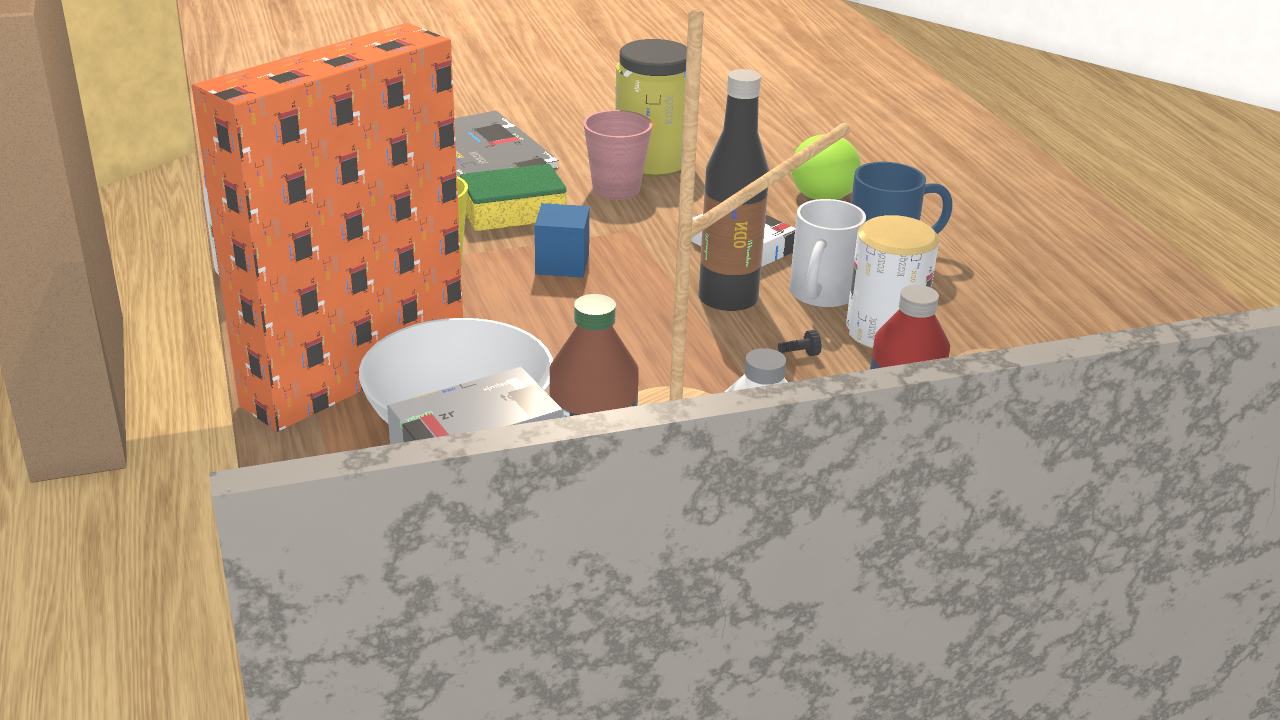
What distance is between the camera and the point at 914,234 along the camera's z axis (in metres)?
1.290

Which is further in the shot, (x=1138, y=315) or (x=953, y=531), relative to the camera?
(x=1138, y=315)

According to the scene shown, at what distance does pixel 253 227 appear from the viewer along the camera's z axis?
42.73 inches

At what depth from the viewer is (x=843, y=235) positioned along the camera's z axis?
1.353 meters

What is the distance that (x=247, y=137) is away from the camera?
104.9 centimetres

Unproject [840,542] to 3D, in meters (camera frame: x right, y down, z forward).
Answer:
(0.118, 0.108, 0.832)

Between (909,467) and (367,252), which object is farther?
(367,252)

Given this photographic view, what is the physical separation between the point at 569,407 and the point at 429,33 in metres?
0.357

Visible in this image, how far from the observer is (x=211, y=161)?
1085 millimetres

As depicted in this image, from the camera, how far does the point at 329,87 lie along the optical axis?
1087 millimetres

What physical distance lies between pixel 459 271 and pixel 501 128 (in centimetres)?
48.4

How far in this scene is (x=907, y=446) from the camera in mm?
808

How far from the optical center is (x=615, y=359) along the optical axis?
1023 mm

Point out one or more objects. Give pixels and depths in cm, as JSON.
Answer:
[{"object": "bolt", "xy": [802, 344], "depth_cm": 130.5}, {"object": "jar", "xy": [655, 97], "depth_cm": 157.7}]

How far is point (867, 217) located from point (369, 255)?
0.524 meters

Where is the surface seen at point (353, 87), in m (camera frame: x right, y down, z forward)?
(-0.224, -0.213, 1.104)

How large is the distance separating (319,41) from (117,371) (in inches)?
42.11

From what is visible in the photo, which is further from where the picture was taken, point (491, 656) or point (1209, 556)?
point (1209, 556)
